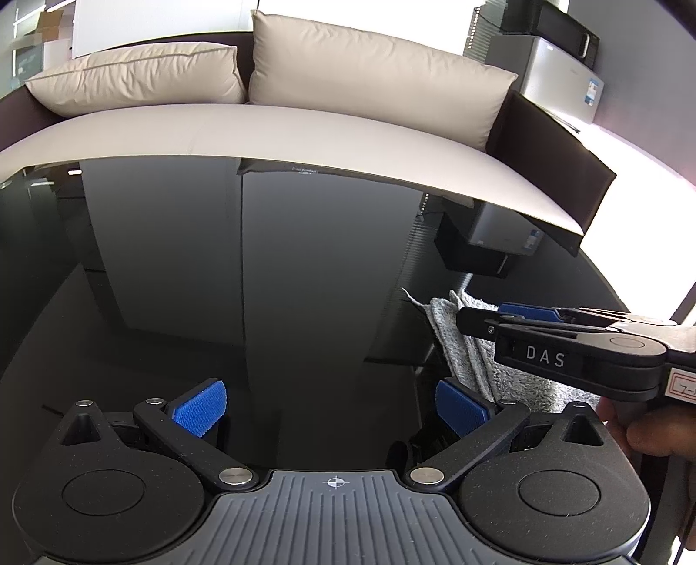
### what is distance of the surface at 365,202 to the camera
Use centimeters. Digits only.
38.1

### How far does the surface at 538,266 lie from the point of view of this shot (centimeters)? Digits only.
35.0

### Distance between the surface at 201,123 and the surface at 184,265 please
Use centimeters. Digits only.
64.3

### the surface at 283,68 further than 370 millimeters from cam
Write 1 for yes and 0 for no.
1

